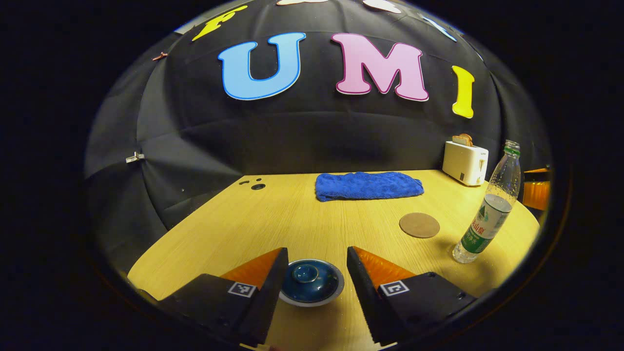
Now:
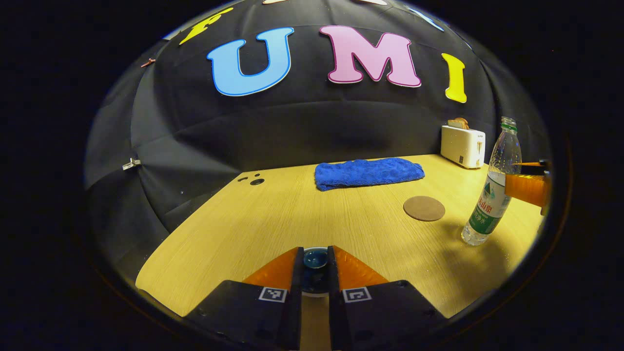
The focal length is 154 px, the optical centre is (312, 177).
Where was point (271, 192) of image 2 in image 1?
[271, 199]
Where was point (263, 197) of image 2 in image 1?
[263, 202]
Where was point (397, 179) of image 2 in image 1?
[396, 194]
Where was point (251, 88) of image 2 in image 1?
[259, 93]
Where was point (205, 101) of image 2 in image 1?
[213, 102]
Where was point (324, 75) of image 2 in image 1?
[332, 84]
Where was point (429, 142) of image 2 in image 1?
[431, 157]
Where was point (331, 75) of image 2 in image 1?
[339, 85]
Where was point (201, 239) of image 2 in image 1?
[199, 239]
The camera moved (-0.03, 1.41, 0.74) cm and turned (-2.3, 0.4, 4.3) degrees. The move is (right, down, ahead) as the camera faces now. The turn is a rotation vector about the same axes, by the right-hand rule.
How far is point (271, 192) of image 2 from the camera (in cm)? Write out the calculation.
In image 1: (271, 199)
Lens distortion: small
Corrected for the turn = (271, 199) rotated by (2.3, -0.4, -4.3) degrees = (272, 196)
Disparity in y = 196 - 192 = 4 px, too small to triangulate
Depth ≈ 44.7 cm
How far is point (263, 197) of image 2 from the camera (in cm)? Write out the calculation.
In image 1: (263, 202)
Lens distortion: small
Corrected for the turn = (263, 202) rotated by (2.3, -0.4, -4.3) degrees = (264, 199)
Disparity in y = 199 - 197 = 2 px, too small to triangulate
Depth ≈ 42.7 cm
